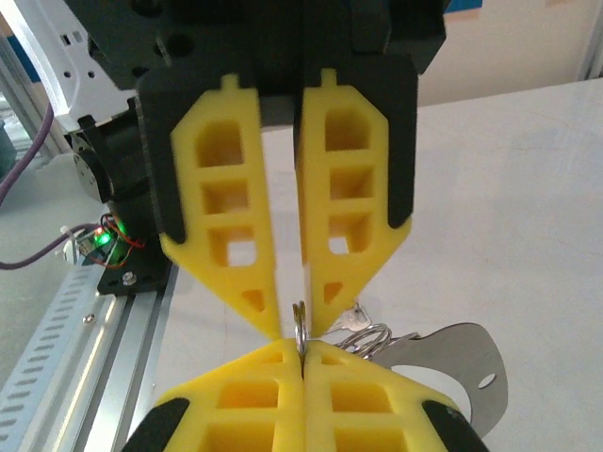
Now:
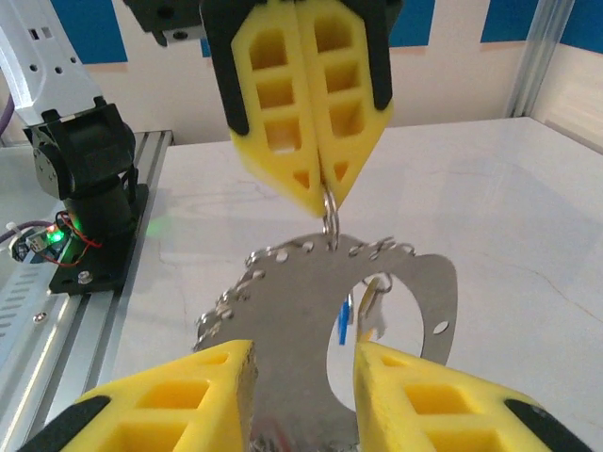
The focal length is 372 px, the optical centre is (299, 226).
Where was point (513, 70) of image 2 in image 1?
[590, 23]
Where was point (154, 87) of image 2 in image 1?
hidden
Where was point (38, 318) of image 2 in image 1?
[87, 320]
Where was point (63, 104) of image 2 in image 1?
[97, 108]
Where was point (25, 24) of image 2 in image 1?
[57, 30]
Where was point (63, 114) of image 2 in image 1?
[98, 119]
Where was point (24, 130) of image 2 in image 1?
[65, 136]
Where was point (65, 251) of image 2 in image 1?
[112, 253]
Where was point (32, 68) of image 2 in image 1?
[66, 74]
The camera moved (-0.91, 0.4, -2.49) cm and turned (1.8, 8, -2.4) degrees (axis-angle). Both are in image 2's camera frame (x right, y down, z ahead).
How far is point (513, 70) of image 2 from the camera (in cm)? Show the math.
Match in image 1: (590, 23)
Lens distortion: small
With the camera's turn undone = (590, 23) rotated by (-1.8, -8, 2.4) degrees = (517, 65)
Shift in y = 65 - 70 = -5 px, too small to triangulate
Depth by eye ≈ 74.3 cm
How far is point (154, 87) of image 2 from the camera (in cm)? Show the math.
Match in image 1: hidden, so can't triangulate
Depth by eye ≈ 64.1 cm
